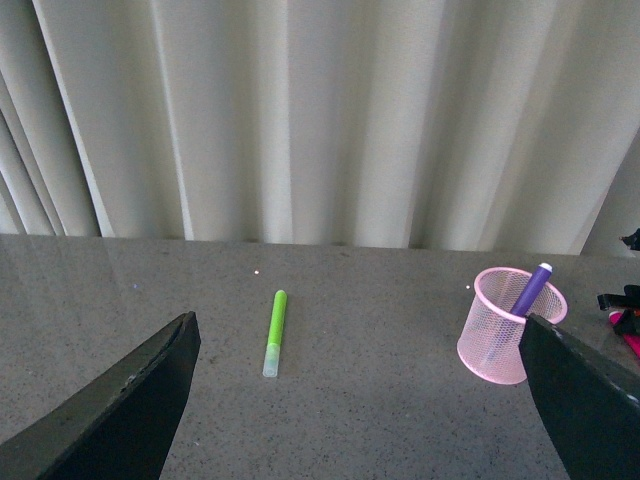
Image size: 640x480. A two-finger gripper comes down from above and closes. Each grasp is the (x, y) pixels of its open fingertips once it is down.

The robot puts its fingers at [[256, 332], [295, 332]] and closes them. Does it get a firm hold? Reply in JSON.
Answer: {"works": true}

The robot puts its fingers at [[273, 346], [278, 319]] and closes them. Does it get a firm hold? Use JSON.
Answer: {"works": false, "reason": "too_narrow"}

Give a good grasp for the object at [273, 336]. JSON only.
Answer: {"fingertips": [[261, 330], [291, 331]]}

